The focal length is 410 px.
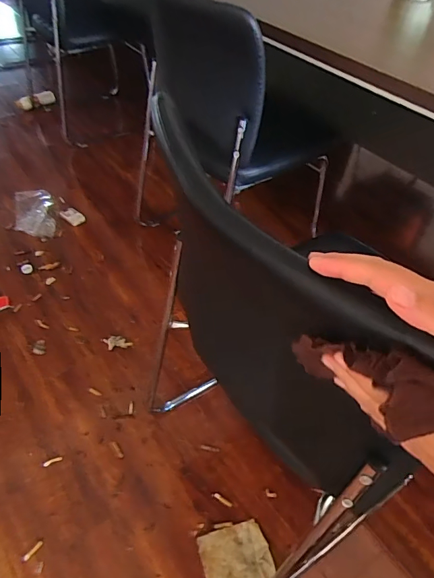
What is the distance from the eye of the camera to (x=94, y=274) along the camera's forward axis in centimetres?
133.2

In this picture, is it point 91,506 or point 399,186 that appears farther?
point 399,186

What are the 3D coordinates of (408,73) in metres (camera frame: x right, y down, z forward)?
(0.602, -0.680, 1.294)

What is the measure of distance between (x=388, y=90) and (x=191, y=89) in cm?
40.1

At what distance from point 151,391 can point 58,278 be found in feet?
1.680

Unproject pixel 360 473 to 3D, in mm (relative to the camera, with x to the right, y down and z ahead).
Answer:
(151, 194, 433)

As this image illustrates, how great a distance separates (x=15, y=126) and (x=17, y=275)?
1.002 metres

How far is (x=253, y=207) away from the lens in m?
1.550

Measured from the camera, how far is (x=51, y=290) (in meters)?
1.286

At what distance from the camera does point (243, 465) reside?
96.1cm

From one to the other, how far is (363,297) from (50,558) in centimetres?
86.9

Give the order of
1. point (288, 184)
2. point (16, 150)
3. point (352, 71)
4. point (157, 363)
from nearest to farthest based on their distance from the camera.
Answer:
point (352, 71) < point (157, 363) < point (288, 184) < point (16, 150)

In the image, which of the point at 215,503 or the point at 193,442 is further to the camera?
the point at 193,442

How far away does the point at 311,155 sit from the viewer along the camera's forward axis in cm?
110.4

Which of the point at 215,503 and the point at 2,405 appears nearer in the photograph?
the point at 215,503

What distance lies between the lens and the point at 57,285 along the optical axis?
4.250ft

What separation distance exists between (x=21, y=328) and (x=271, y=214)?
0.940 m

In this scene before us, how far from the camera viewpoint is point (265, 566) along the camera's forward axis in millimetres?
820

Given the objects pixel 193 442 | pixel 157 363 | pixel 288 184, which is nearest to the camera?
pixel 193 442

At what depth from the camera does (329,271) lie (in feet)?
0.910

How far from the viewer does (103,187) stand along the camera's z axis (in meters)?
1.667

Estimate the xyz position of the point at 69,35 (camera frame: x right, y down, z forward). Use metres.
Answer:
(-0.581, -0.997, 1.615)

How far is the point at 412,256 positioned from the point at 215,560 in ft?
4.956
